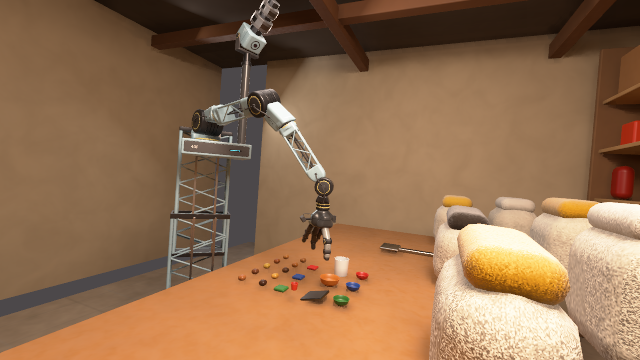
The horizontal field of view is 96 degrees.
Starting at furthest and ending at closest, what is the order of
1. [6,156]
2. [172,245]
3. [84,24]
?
[84,24] → [6,156] → [172,245]

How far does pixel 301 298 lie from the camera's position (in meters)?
1.251

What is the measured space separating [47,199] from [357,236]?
10.143ft

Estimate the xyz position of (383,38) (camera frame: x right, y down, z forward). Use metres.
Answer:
(0.770, -1.716, 3.531)

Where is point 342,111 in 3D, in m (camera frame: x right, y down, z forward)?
(0.314, -0.955, 4.058)

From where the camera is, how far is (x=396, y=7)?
8.318ft

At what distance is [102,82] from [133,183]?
1.223m

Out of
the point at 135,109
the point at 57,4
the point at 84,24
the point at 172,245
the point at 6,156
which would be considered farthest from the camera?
the point at 135,109

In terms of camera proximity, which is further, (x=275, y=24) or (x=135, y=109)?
(x=135, y=109)

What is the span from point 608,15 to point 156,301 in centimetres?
426.3

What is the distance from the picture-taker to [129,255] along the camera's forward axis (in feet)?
12.240

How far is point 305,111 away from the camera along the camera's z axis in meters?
4.276

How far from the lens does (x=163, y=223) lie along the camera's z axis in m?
4.160

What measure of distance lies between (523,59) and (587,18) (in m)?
0.875

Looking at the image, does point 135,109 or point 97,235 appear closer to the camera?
point 97,235

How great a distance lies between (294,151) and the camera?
129.0cm

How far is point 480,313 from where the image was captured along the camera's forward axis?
574 mm

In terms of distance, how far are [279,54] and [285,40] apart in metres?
0.485

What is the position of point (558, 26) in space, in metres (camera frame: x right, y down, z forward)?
(2.461, -1.584, 3.005)

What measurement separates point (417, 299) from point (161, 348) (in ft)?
3.422

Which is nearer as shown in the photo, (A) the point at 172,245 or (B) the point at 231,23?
(A) the point at 172,245

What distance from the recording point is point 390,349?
3.066 feet

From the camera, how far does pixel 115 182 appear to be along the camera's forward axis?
3.503 m
